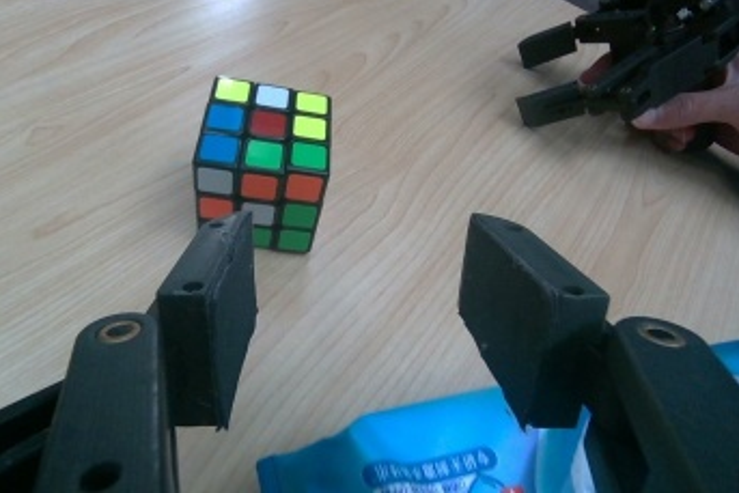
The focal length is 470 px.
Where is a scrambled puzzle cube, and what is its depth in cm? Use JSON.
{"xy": [261, 158], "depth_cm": 19.3}
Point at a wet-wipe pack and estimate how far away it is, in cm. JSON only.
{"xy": [449, 444], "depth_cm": 13.0}
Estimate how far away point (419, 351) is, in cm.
21.7
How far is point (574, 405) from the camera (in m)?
0.08
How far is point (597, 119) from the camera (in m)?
0.36
